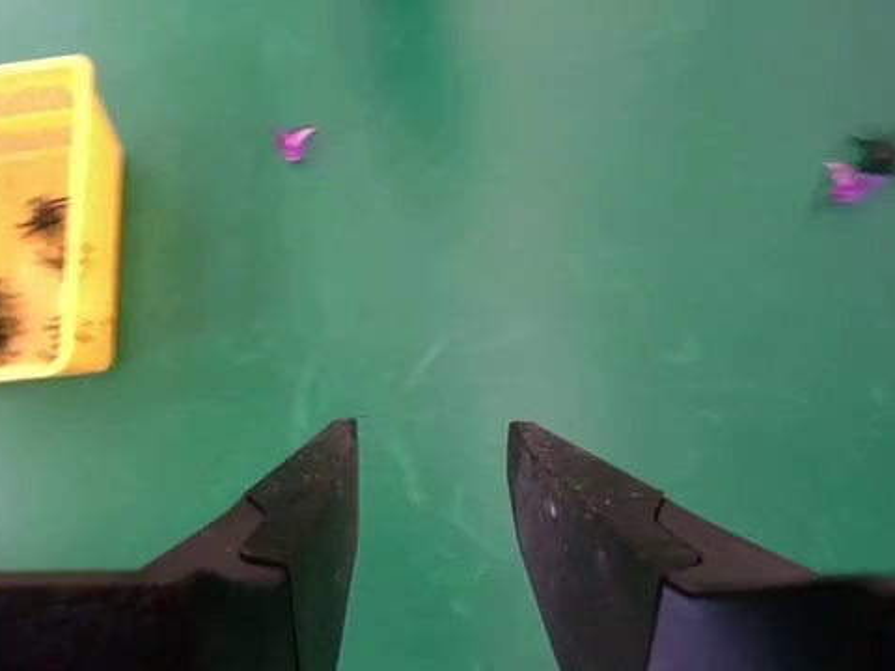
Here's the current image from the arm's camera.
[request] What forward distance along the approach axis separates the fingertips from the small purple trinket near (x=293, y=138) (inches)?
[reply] 9.5 inches
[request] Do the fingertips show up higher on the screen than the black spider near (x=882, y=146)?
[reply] No
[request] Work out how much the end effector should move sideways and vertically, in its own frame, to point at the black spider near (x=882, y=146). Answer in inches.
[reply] Right: 9.2 inches and up: 1.8 inches
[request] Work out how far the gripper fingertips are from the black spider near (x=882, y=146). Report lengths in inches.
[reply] 12.6 inches
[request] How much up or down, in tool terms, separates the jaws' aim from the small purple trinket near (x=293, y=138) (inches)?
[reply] Up: 1.9 inches
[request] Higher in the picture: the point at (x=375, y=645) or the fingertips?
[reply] The fingertips
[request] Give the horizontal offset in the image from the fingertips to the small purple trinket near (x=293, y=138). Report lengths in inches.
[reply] Left: 2.2 inches
